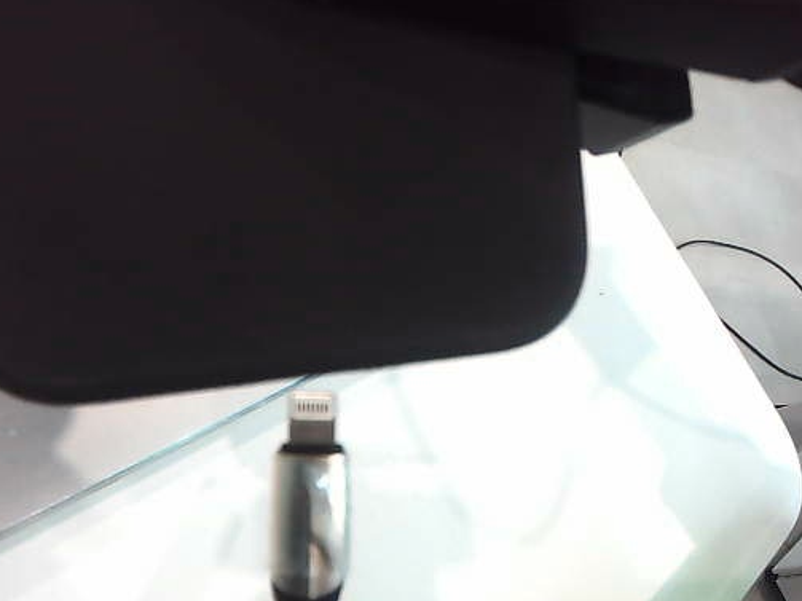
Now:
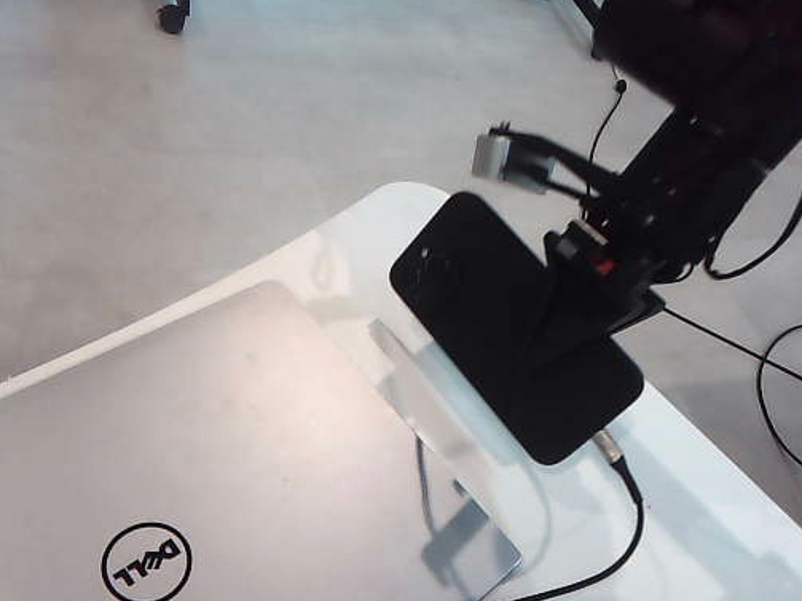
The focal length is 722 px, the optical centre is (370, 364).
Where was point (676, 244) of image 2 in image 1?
moved
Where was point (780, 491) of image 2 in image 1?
hidden
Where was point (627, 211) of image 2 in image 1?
moved
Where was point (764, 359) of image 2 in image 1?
hidden
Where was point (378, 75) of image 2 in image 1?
out of view
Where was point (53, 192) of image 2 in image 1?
out of view
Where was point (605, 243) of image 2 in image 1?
moved
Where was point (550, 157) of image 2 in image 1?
moved
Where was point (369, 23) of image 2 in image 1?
out of view
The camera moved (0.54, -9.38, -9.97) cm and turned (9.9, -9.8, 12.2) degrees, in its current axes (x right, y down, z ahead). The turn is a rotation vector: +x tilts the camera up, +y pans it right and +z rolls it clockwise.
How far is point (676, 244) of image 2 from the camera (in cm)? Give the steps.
Same point in image 1: it moved, so can't triangulate
Estimated depth ≈ 35.9 cm
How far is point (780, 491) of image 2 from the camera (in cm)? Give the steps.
Same point in image 1: hidden, so can't triangulate
Estimated depth ≈ 136.1 cm
